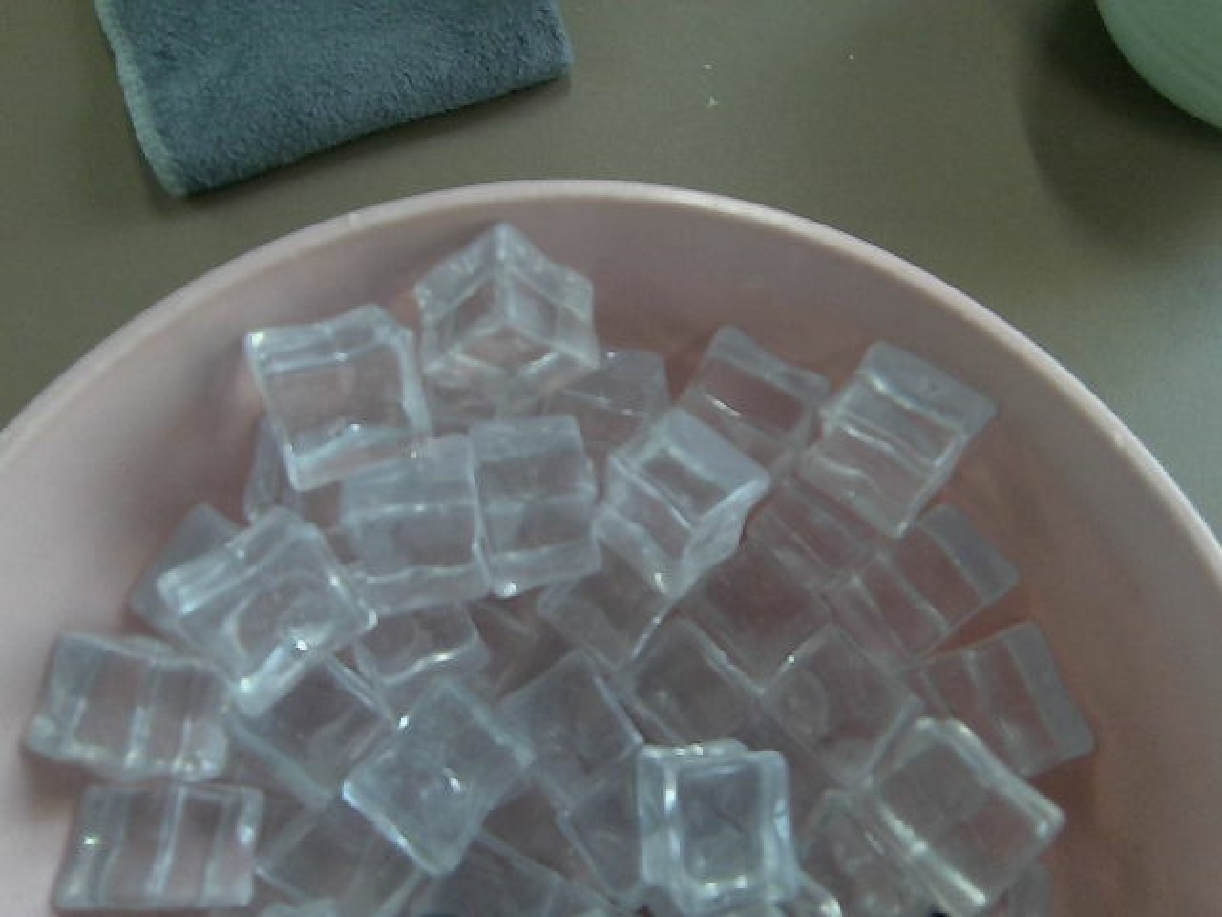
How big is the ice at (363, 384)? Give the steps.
Physical size: about 2.5 cm
Edge pixels: (268, 415), (417, 367)
Apparent size = sqrt((417 - 268)^2 + (415 - 367)^2) = 157 px
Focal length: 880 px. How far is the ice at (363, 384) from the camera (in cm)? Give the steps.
Depth = focal length * physical size / apparent size = 880 * 2.5 / 157 = 14.0 cm
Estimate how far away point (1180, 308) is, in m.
0.247
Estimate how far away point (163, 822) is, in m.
0.145
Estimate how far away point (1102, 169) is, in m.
0.260
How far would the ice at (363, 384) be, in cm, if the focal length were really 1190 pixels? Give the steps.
Depth = focal length * physical size / apparent size = 1190 * 2.5 / 157 = 18.9 cm
